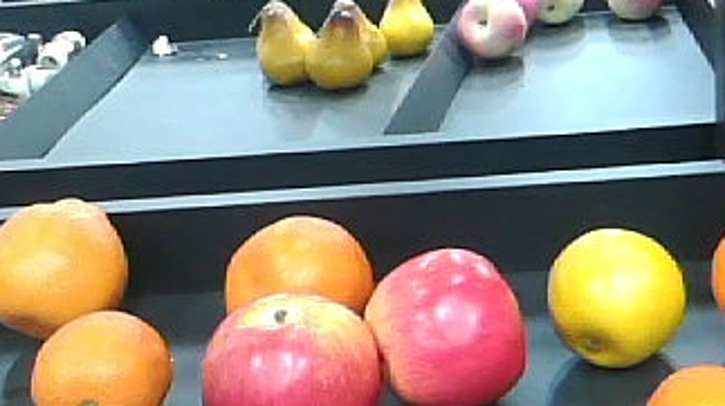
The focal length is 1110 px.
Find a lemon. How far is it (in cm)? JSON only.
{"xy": [618, 283], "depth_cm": 64.4}
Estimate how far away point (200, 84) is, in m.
1.379
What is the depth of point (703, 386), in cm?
52.7
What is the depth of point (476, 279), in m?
0.616
